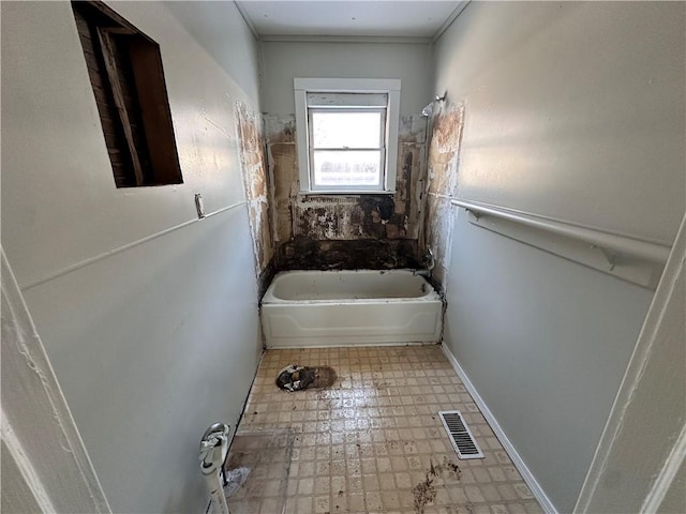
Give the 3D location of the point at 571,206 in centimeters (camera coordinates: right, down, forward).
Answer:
(82, -18, 105)

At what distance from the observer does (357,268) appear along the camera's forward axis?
10.1 ft

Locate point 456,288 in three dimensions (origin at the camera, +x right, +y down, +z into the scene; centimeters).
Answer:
(83, 23, 215)

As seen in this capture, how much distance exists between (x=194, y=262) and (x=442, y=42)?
2.52 metres

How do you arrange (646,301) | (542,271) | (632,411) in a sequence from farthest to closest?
1. (542,271)
2. (646,301)
3. (632,411)

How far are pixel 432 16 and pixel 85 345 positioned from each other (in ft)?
8.98

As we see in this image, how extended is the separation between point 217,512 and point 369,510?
0.62 m

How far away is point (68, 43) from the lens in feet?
2.05

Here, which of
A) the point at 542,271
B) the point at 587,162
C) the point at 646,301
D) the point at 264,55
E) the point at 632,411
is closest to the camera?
the point at 632,411

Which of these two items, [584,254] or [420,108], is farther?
[420,108]

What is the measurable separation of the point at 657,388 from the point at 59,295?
0.99 metres

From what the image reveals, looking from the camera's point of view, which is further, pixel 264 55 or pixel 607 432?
pixel 264 55

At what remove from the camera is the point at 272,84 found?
2553 millimetres

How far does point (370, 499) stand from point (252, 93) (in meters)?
2.61

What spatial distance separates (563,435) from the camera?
112 cm

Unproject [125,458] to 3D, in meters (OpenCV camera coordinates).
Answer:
(-0.55, 0.51, 0.75)

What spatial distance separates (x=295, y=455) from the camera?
1.50m

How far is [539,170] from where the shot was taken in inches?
47.8

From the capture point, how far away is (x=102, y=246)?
0.70 meters

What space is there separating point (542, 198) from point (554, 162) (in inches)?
5.7

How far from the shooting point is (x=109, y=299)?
2.36 ft

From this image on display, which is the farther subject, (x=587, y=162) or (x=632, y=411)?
(x=587, y=162)

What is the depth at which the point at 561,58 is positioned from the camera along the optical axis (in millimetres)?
1091
